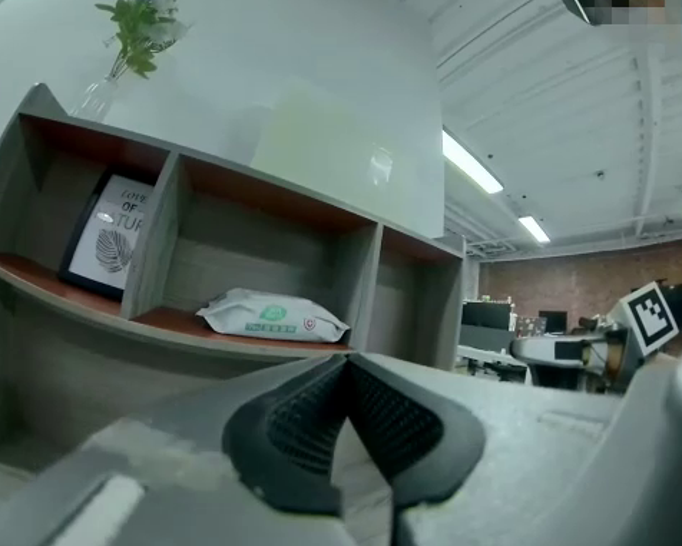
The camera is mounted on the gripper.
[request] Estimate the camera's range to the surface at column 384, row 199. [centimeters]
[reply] I'd estimate 51.7 cm.
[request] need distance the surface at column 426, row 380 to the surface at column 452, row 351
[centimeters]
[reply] About 43.3 cm.
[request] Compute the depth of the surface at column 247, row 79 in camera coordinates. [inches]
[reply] Maybe 13.7 in.
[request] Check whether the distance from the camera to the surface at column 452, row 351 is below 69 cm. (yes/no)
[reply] Yes.
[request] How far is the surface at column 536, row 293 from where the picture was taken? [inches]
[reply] 139.5 in, roughly.
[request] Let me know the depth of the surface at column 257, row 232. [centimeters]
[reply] The depth is 37.1 cm.
